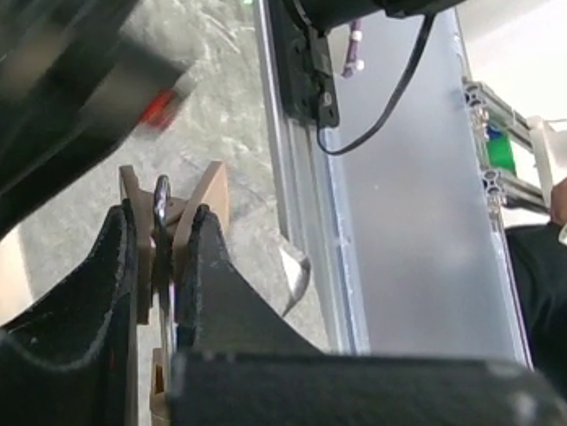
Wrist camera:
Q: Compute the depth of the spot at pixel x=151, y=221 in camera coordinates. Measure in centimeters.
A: Roughly 13.2 centimeters from the viewpoint.
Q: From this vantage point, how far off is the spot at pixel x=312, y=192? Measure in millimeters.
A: The depth is 457 millimeters.
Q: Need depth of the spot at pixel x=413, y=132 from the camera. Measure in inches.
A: About 26.3 inches from the camera.
